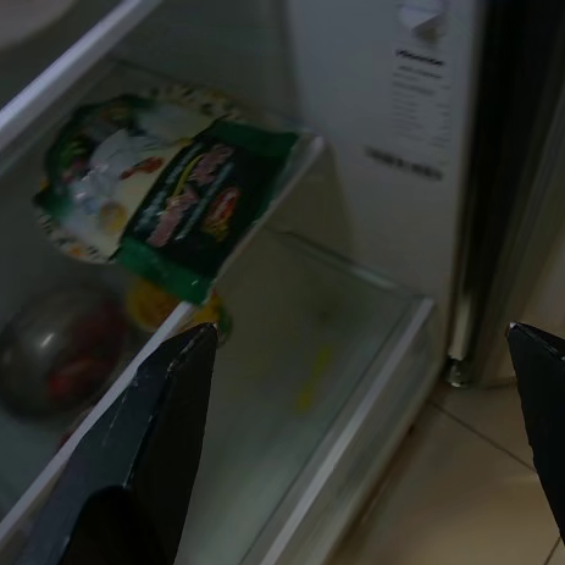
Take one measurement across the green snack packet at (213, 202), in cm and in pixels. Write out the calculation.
Real size ≈ 9.4 cm
Endpoints: (163, 169), (249, 226)
Size in pixels = √((249 - 163)² + (226 - 169)²) = 103 px
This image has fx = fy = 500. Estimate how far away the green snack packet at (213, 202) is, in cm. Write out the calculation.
Depth = focal length × real size / size in pixels = 500 × 9.4 / 103 = 45.6 cm
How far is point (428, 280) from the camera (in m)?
0.589
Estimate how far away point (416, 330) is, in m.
0.623
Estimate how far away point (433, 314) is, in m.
0.647
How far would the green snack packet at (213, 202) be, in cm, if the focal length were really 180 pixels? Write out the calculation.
Depth = focal length × real size / size in pixels = 180 × 9.4 / 103 = 16.4 cm
